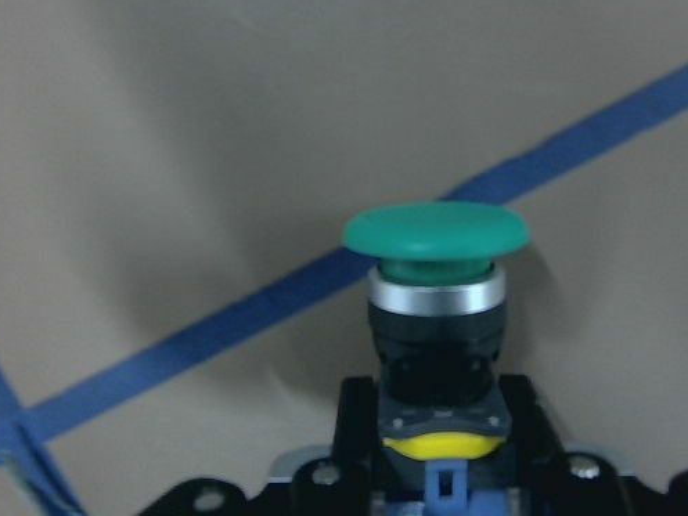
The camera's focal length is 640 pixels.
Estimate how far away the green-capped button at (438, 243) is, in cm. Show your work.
Real size ≈ 4.1 cm
Edge pixels: (344, 243), (526, 243)
Size in the image = 526 - 344 = 182 px
Depth = focal length × real size / size in the image = 640 × 4.1 / 182 = 14.4 cm
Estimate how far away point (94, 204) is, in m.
0.165
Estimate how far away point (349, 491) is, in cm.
10.7
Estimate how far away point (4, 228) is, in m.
0.164
